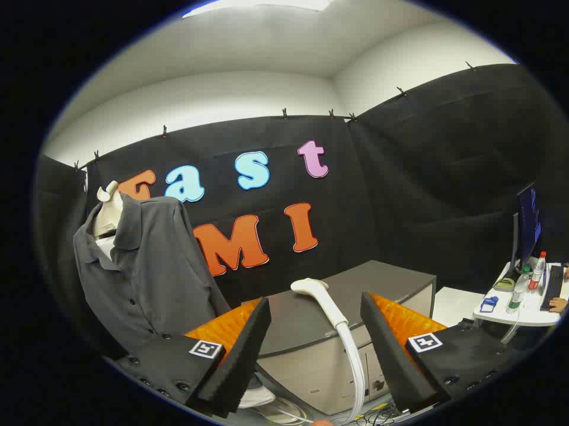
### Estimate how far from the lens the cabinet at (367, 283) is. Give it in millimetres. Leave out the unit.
537

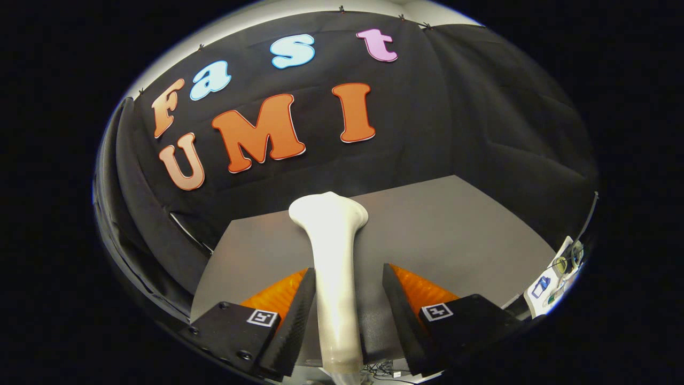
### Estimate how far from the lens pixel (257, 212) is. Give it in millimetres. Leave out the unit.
795

